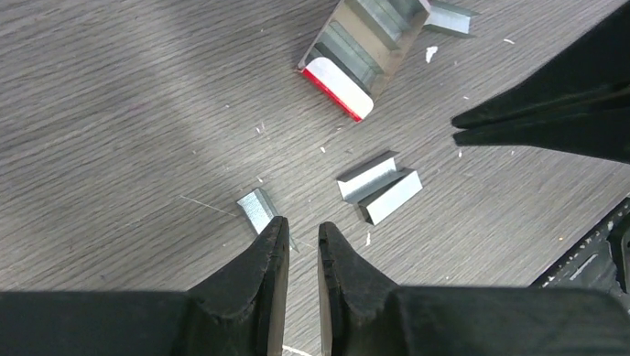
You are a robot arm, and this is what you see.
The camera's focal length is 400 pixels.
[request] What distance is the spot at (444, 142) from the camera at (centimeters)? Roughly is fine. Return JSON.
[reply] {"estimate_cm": 23}
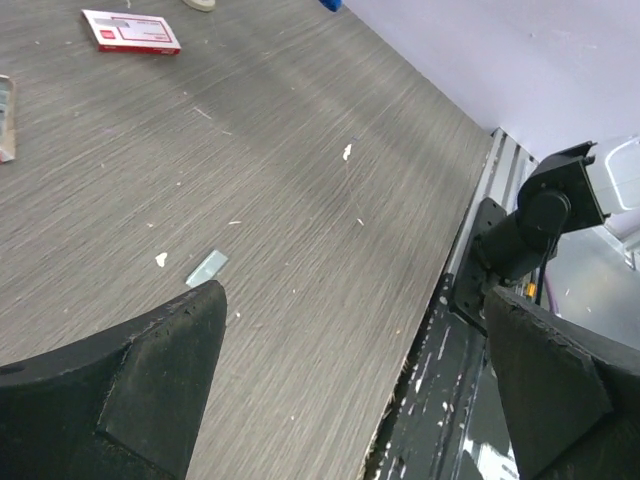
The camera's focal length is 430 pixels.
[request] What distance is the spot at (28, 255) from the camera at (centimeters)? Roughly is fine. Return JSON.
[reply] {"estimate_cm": 26}
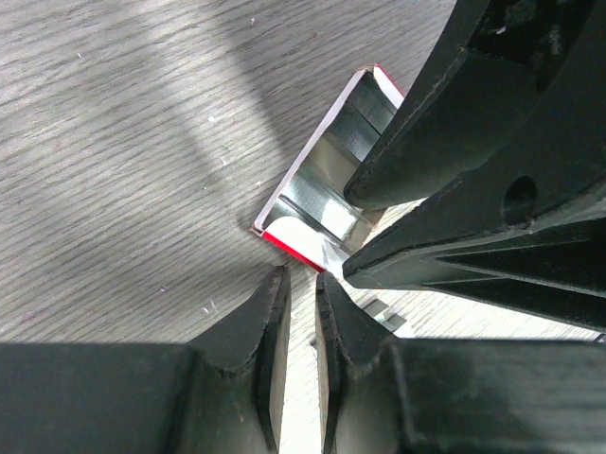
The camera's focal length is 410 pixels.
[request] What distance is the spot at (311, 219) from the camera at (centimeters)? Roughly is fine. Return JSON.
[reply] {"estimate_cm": 15}
